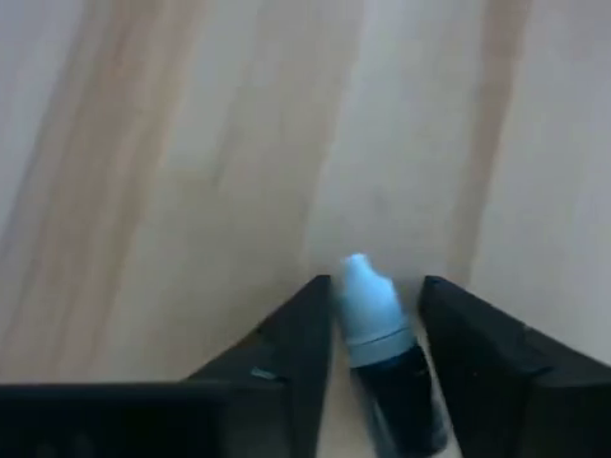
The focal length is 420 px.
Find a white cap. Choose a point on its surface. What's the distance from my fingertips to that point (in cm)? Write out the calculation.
Where the fingertips would meet: at (388, 299), depth ≈ 10.9 cm
White cap: at (379, 337), depth ≈ 8.5 cm
Ahead = object depth - fingertip depth = 8.5 - 10.9 = -2.4 cm
Right of the fingertips ≈ -0.4 cm
Down from the fingertips ≈ 0.4 cm
Total distance = sqrt(ahead^2 + right^2 + down^2) = sqrt((-2.4)^2 + (-0.4)^2 + 0.4^2) = 2.5 cm
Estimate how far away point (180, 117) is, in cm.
10.5
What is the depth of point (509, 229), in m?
0.107
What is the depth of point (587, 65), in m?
0.113
